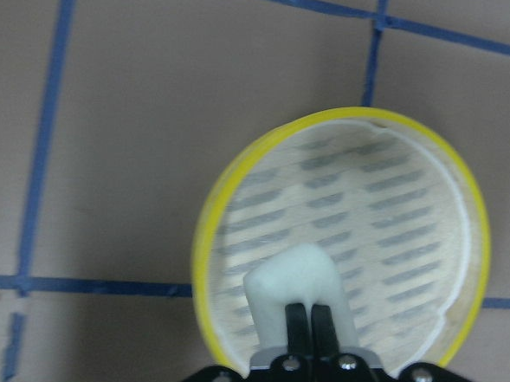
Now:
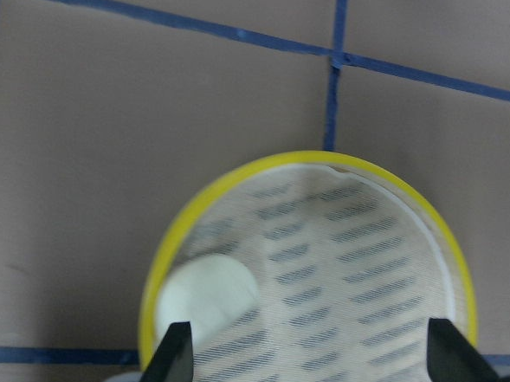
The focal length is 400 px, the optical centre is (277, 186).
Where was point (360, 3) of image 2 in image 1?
out of view
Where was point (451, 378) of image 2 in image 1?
on the gripper
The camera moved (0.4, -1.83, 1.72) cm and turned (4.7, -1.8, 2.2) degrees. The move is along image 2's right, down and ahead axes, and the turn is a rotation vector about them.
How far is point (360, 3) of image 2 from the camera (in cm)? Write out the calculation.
In image 1: out of view, so can't triangulate
Estimated depth: about 33.3 cm
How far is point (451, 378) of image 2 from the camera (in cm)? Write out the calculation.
In image 1: it moves with the camera, so can't triangulate
Estimated depth: about 12.8 cm
